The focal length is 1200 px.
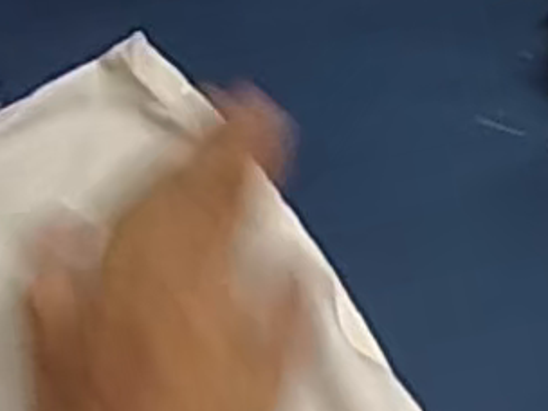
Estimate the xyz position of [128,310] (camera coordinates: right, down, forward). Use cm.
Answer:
(-4.3, 3.1, 35.1)

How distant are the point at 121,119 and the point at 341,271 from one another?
106 mm

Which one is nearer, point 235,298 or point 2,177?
point 235,298

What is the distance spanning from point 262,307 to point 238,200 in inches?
1.32

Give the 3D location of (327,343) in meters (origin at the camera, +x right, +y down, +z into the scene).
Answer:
(0.018, 0.048, 0.415)

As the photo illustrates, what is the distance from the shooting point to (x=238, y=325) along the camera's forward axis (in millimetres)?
359

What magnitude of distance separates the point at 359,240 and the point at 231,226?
0.09m

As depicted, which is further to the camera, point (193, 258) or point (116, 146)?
point (116, 146)

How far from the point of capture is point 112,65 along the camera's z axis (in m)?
0.47

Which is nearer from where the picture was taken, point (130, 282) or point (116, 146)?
point (130, 282)

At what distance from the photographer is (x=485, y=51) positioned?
48.7 cm

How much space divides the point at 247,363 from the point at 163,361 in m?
0.03

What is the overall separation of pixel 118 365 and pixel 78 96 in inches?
6.10

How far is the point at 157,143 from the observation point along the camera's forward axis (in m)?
0.47

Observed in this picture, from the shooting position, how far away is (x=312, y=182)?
1.515ft

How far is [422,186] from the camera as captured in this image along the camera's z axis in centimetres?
45.6

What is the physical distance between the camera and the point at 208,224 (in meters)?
0.36

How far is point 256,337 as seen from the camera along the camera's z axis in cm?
36.3

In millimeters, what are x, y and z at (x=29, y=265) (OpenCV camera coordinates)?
(-79, 19, 384)

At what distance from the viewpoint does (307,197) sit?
1.504ft

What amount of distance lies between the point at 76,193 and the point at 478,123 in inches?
6.27
